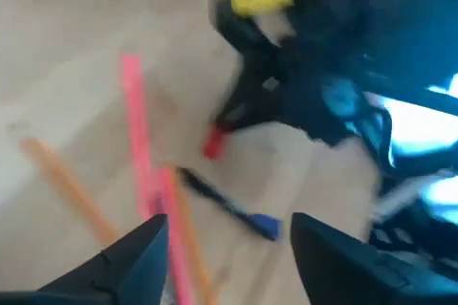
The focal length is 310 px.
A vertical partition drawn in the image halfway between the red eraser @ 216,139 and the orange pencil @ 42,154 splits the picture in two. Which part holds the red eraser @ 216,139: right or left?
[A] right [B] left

[A] right

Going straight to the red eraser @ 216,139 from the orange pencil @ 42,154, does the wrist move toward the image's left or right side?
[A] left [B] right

[B] right

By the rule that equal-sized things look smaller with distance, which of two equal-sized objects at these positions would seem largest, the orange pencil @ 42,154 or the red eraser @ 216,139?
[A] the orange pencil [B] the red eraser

[A] the orange pencil

